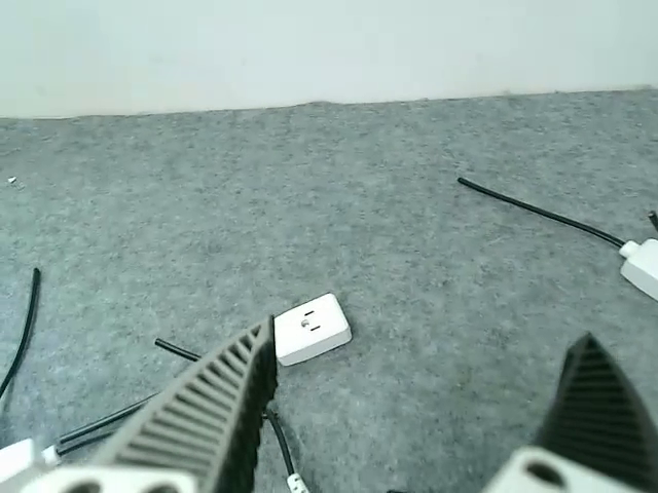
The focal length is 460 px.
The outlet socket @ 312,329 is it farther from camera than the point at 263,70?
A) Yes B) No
B
